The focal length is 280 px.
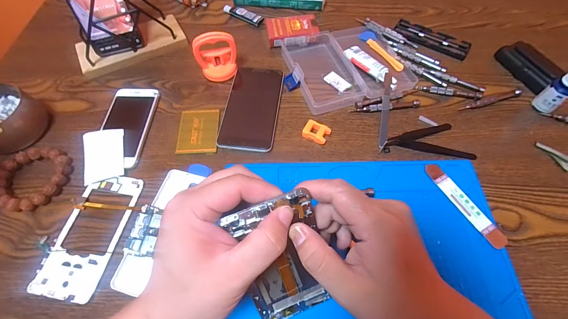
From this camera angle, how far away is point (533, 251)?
1.025ft

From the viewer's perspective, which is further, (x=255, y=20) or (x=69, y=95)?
(x=255, y=20)

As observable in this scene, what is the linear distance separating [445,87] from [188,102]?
0.39 m

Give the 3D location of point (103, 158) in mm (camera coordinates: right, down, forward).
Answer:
(-238, -1, 363)

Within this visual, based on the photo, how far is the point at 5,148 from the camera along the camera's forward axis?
0.38 metres

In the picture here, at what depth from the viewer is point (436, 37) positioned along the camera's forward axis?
482 millimetres

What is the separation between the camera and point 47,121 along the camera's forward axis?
408 mm

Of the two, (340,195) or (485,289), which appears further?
(485,289)

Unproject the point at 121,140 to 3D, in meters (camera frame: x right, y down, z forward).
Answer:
(-0.225, -0.026, 0.381)

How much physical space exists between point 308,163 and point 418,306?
21.4cm

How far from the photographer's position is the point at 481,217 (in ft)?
1.07

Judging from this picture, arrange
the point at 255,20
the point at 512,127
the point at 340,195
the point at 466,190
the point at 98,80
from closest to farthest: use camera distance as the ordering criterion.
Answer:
the point at 340,195, the point at 466,190, the point at 512,127, the point at 98,80, the point at 255,20

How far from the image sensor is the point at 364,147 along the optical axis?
38.1 cm

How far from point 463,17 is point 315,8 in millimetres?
284

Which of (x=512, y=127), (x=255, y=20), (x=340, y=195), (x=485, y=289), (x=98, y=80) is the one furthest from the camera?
(x=255, y=20)

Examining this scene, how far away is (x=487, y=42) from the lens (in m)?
0.47

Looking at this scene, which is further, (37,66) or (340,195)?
(37,66)

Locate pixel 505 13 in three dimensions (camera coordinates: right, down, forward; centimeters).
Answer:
(42.5, -28.1, 53.0)

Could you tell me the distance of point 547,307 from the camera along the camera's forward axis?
283 millimetres

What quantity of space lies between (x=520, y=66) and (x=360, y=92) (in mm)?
259

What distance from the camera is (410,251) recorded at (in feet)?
0.60

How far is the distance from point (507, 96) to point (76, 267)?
0.61 m

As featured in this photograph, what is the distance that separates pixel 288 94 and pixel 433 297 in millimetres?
322
